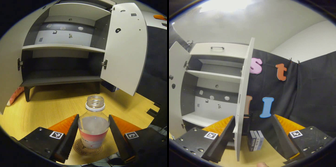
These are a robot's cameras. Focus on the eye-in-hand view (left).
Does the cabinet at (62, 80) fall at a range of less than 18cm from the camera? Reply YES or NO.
NO
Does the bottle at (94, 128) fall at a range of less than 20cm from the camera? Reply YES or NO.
YES
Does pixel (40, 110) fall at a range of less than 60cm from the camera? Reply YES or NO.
YES
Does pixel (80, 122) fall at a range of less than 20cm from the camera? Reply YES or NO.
YES
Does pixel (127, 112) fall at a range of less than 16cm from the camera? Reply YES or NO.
NO
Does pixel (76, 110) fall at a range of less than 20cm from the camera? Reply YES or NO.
NO
